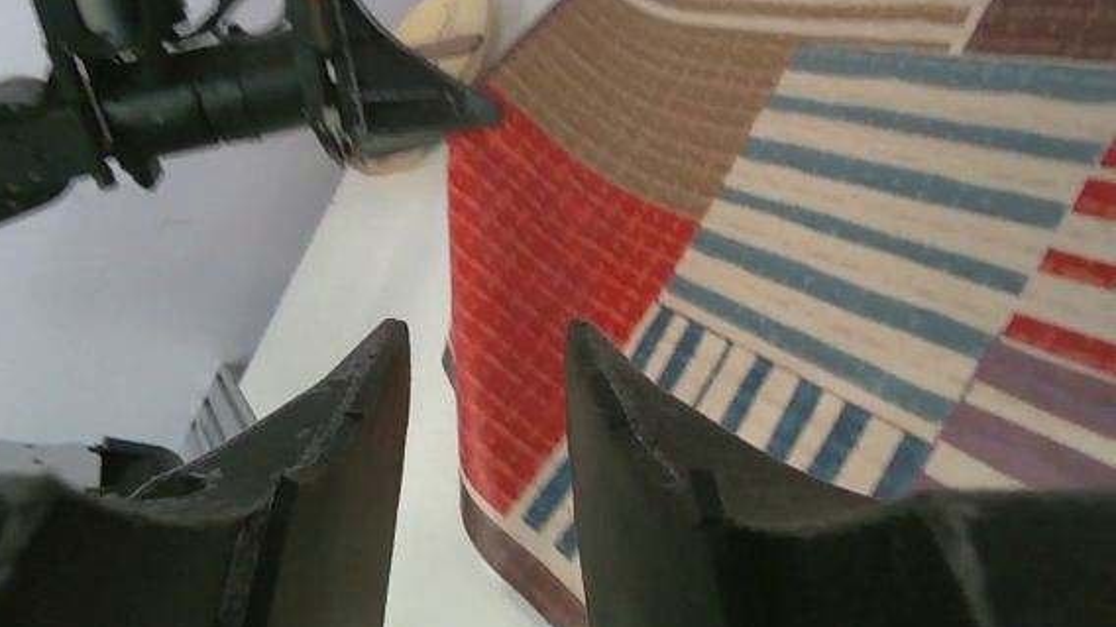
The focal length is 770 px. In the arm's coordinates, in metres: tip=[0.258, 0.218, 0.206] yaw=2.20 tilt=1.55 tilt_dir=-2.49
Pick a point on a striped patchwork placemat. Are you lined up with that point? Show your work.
Striped patchwork placemat: at (804, 152)
Going straight down, the gripper lands at: (940, 521)
Offset right in the image ≈ -0.004 m
Offset up in the image ≈ 0.171 m
Image right, in the arm's axes = (cos(yaw), sin(yaw)) = (cos(2.20), sin(2.20)) = (-0.589, 0.808)
Image up, in the arm's axes = (-sin(yaw), cos(yaw)) = (-0.808, -0.589)
Move = offset right · image right + offset up · image up = -0.004 · (-0.589, 0.808) + 0.171 · (-0.808, -0.589) = (-0.136, -0.104) m
Goal = tip + move = (0.258, 0.218) + (-0.136, -0.104) = (0.122, 0.114) m
Length of the move = √((-0.136)² + (-0.104)²) = 0.171 m
Lined up (within 0.02 m)? 0.171 ≥ 0.02, so no
